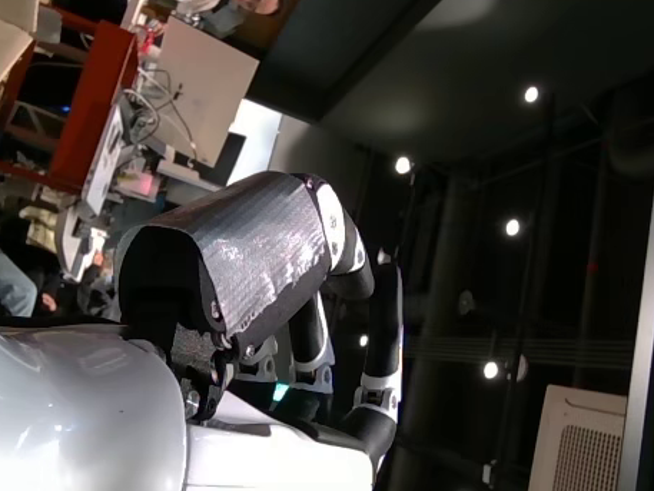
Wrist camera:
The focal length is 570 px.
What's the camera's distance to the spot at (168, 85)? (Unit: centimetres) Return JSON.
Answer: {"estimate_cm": 189.4}
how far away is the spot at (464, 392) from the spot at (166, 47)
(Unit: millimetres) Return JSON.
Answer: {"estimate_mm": 3037}
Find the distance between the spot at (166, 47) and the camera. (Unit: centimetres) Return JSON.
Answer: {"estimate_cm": 184.6}
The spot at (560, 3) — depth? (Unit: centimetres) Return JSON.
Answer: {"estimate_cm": 331.3}
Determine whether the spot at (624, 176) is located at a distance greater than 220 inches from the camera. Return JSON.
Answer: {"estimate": false}
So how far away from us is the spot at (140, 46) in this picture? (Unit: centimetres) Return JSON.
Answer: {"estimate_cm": 174.4}
